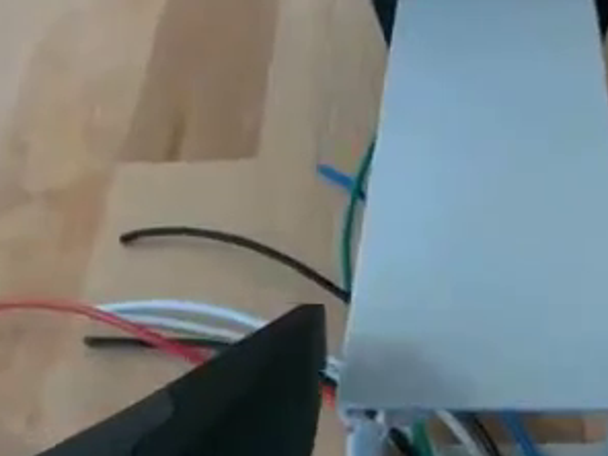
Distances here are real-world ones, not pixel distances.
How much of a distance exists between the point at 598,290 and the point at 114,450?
7.9 centimetres

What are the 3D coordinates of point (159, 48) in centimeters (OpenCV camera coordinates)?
(-5.0, -6.4, 24.9)

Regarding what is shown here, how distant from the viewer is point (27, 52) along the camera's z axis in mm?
259

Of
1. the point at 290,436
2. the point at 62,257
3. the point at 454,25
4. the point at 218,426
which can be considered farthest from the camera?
the point at 62,257

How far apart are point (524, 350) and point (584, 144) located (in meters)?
0.046

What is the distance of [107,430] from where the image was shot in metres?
0.070

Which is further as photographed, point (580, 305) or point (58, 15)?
point (58, 15)

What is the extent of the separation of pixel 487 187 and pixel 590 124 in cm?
2.6

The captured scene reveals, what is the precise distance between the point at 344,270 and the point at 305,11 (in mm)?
113

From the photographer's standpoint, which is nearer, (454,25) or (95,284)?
(454,25)

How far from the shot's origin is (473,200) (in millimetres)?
123

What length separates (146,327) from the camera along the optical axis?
0.604ft

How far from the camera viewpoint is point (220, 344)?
0.177m

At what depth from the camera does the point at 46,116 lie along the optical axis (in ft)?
0.781

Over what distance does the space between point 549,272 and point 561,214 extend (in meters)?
0.013

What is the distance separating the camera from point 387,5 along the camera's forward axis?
180mm

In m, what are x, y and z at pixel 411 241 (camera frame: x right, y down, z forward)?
(0.020, 0.002, 0.120)

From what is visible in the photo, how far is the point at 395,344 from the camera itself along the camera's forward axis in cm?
10.8

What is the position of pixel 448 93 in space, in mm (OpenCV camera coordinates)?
(31, -29, 139)

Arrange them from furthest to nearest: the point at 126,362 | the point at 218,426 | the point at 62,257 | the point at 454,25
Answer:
the point at 62,257, the point at 126,362, the point at 454,25, the point at 218,426

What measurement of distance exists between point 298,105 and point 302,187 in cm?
3.4

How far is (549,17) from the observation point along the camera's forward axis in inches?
5.72

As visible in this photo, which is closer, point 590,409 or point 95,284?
point 590,409
